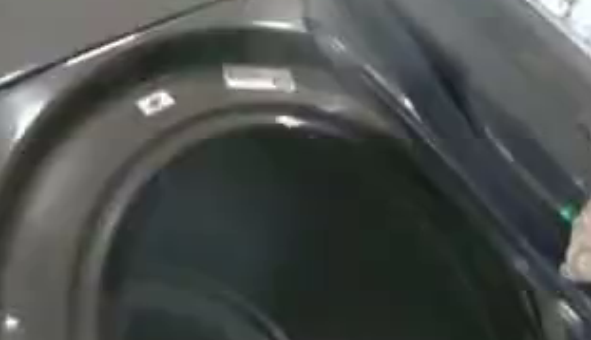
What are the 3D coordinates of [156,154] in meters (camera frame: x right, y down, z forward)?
(-0.117, -0.012, 0.520)

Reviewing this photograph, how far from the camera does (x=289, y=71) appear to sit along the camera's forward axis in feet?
2.033

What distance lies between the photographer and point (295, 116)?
0.602 metres

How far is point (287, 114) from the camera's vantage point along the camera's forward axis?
23.62 inches

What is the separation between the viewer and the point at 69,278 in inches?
16.92

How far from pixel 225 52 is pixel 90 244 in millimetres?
239

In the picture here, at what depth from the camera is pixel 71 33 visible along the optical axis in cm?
53.3

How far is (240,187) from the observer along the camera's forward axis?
0.563m

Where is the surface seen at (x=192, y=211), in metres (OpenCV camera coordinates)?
(-0.089, 0.036, 0.529)

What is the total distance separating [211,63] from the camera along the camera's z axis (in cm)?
59.3

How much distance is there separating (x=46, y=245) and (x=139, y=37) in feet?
0.748

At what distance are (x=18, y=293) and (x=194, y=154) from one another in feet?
0.647

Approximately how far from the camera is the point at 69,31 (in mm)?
535

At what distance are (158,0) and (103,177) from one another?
21.9 centimetres

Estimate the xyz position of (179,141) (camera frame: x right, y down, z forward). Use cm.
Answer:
(-10.1, -2.4, 53.7)

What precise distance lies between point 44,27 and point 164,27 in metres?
0.116

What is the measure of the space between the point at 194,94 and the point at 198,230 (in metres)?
0.127

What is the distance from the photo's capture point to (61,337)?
406 millimetres
